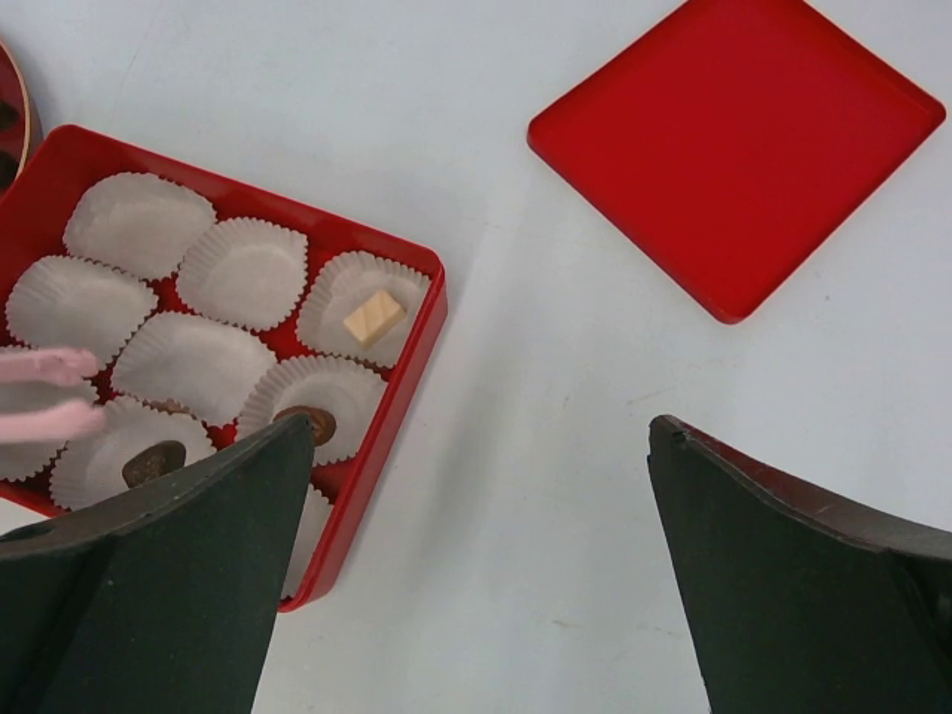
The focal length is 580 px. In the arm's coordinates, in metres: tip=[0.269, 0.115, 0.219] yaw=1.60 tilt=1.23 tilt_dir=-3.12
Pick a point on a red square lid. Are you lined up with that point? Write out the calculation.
Red square lid: at (732, 137)
Where the gripper would land if lowered vertically: (479, 505)
Error right in the image ≈ 0.184 m
Error up in the image ≈ 0.256 m
Image right, in the arm's axes = (cos(yaw), sin(yaw)) = (cos(1.60), sin(1.60)) = (-0.029, 1.000)
Image up, in the arm's axes = (-sin(yaw), cos(yaw)) = (-1.000, -0.029)
Move = error right * image right + error up * image up = 0.184 * (-0.029, 1.000) + 0.256 * (-1.000, -0.029) = (-0.261, 0.177) m
Goal = tip + move = (0.269, 0.115) + (-0.261, 0.177) = (0.008, 0.292) m
Length of the move = sqrt((-0.261)^2 + 0.177^2) = 0.315 m
Lined up (within 0.02 m)? 0.315 >= 0.02, so no
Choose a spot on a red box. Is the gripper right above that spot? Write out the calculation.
Red box: at (78, 156)
Where the gripper would land if lowered vertically: (479, 505)
Error right in the image ≈ -0.245 m
Error up in the image ≈ 0.201 m
Image right, in the arm's axes = (cos(yaw), sin(yaw)) = (cos(1.60), sin(1.60)) = (-0.029, 1.000)
Image up, in the arm's axes = (-sin(yaw), cos(yaw)) = (-1.000, -0.029)
Move = error right * image right + error up * image up = -0.245 * (-0.029, 1.000) + 0.201 * (-1.000, -0.029) = (-0.194, -0.251) m
Goal = tip + move = (0.269, 0.115) + (-0.194, -0.251) = (0.075, -0.136) m
Length of the move = sqrt((-0.194)^2 + (-0.251)^2) = 0.317 m
Lined up (within 0.02 m)? 0.317 >= 0.02, so no
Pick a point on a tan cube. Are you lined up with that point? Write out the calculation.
Tan cube: at (375, 319)
Where the gripper would land if lowered vertically: (479, 505)
Error right in the image ≈ -0.063 m
Error up in the image ≈ 0.108 m
Image right, in the arm's axes = (cos(yaw), sin(yaw)) = (cos(1.60), sin(1.60)) = (-0.029, 1.000)
Image up, in the arm's axes = (-sin(yaw), cos(yaw)) = (-1.000, -0.029)
Move = error right * image right + error up * image up = -0.063 * (-0.029, 1.000) + 0.108 * (-1.000, -0.029) = (-0.106, -0.066) m
Goal = tip + move = (0.269, 0.115) + (-0.106, -0.066) = (0.163, 0.049) m
Length of the move = sqrt((-0.106)^2 + (-0.066)^2) = 0.125 m
Lined up (within 0.02 m)? 0.125 >= 0.02, so no
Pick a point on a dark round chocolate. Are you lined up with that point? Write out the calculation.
Dark round chocolate: at (164, 457)
Where the gripper would land if lowered vertically: (479, 505)
Error right in the image ≈ -0.180 m
Error up in the image ≈ 0.024 m
Image right, in the arm's axes = (cos(yaw), sin(yaw)) = (cos(1.60), sin(1.60)) = (-0.029, 1.000)
Image up, in the arm's axes = (-sin(yaw), cos(yaw)) = (-1.000, -0.029)
Move = error right * image right + error up * image up = -0.180 * (-0.029, 1.000) + 0.024 * (-1.000, -0.029) = (-0.019, -0.181) m
Goal = tip + move = (0.269, 0.115) + (-0.019, -0.181) = (0.250, -0.066) m
Length of the move = sqrt((-0.019)^2 + (-0.181)^2) = 0.182 m
Lined up (within 0.02 m)? 0.182 >= 0.02, so no
